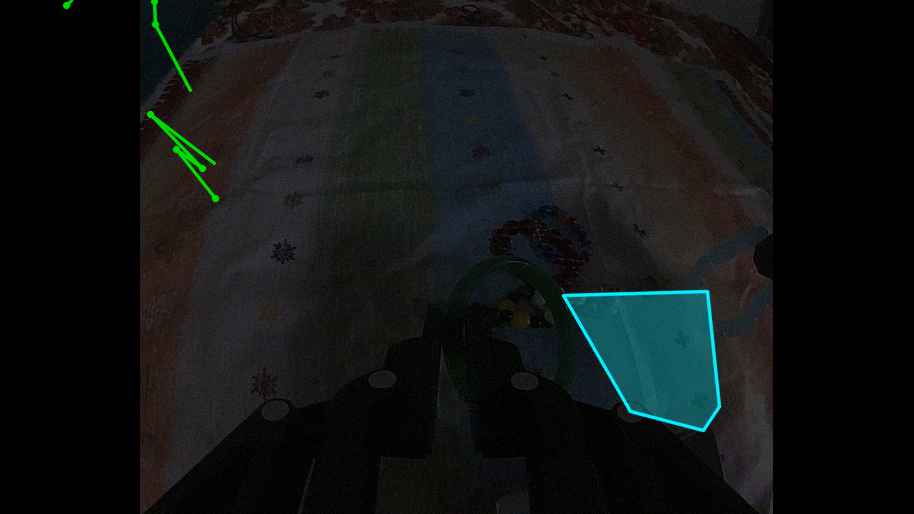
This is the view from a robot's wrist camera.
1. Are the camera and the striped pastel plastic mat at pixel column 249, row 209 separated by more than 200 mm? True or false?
true
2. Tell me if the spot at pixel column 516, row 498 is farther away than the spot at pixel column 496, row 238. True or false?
false
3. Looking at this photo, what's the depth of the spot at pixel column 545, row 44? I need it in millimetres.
529
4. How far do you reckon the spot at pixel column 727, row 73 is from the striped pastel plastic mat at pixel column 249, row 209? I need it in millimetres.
1109
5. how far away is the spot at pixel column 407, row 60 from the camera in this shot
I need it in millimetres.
446
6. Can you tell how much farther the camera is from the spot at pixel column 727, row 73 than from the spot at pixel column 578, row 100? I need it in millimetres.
200
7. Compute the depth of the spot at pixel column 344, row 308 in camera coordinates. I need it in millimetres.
249
